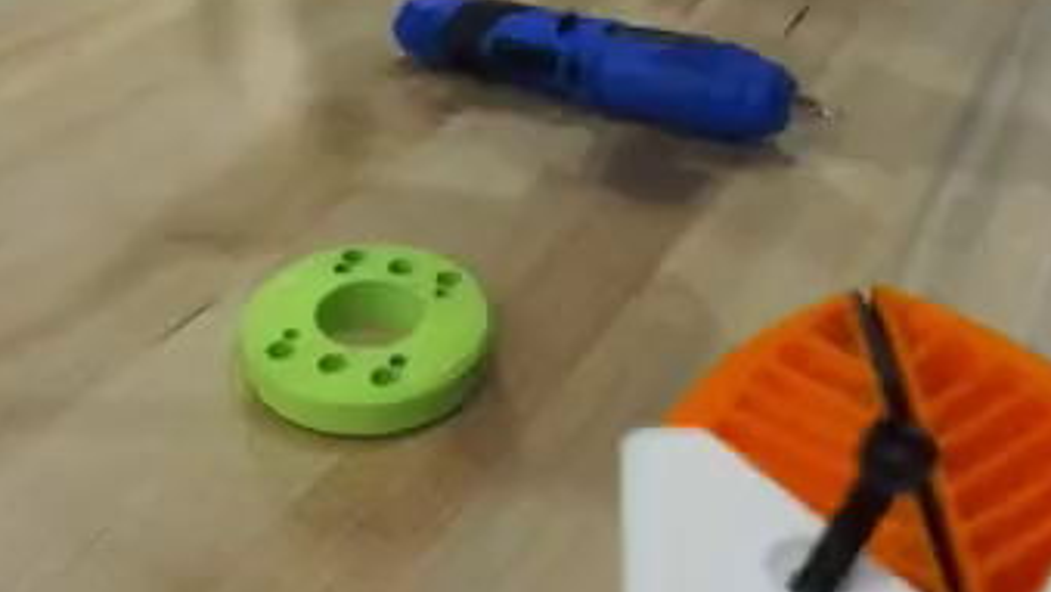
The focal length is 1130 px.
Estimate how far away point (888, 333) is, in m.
0.147
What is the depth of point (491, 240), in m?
0.483
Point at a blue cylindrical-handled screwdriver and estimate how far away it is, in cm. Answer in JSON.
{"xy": [668, 79], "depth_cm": 54.0}
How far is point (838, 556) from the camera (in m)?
0.108
